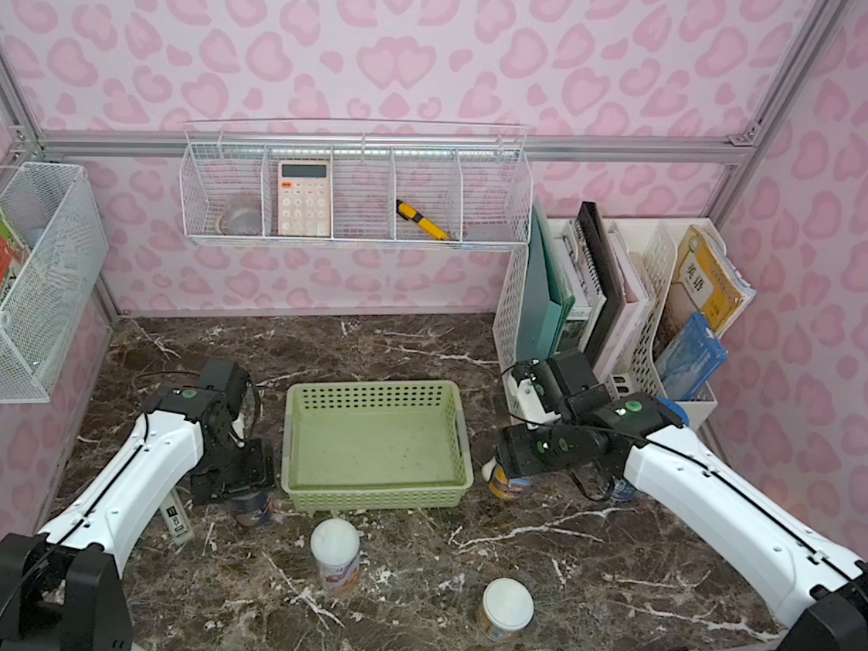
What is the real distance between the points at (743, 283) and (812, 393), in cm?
19.6
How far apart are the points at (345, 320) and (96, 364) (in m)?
0.529
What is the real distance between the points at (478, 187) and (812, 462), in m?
0.696
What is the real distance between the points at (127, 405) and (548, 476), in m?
0.776
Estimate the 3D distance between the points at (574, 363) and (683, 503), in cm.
18.5
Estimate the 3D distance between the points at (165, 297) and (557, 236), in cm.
80.2
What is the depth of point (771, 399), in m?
0.971
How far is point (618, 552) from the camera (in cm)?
90.0
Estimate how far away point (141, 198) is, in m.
1.068
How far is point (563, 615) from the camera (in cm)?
84.1
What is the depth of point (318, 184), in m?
0.968
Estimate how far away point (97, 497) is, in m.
0.492
